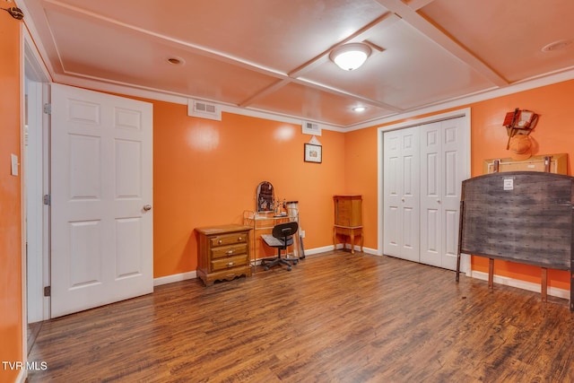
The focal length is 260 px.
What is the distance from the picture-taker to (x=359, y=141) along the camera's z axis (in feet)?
16.8

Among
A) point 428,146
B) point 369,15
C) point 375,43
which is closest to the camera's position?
point 369,15

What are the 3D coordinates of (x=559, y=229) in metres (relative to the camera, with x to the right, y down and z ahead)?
(2.81, 0.39, 2.66)

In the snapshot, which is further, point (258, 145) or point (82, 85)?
point (258, 145)

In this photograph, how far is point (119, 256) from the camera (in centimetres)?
281

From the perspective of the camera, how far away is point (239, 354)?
192 centimetres

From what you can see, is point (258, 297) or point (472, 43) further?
point (258, 297)

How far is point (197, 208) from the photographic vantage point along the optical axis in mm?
3625

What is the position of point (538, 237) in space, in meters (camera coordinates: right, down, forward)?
(2.71, 0.49, 2.78)

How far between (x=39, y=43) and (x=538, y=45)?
168 inches

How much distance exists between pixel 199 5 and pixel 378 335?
287cm

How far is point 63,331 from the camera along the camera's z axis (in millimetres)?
2238

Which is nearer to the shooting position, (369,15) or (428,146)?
(369,15)

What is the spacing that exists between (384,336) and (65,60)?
3855 millimetres

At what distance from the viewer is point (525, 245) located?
9.37ft

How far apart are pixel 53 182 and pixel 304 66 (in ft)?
8.75

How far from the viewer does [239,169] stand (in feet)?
13.2

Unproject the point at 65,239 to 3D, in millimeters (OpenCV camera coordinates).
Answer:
(-2144, 459, 2492)

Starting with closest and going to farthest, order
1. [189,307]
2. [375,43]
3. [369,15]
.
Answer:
[369,15], [375,43], [189,307]

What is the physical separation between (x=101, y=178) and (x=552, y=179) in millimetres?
4720

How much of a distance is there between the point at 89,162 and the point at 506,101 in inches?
192

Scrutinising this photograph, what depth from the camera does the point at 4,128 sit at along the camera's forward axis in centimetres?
141

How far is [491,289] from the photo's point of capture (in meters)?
3.12
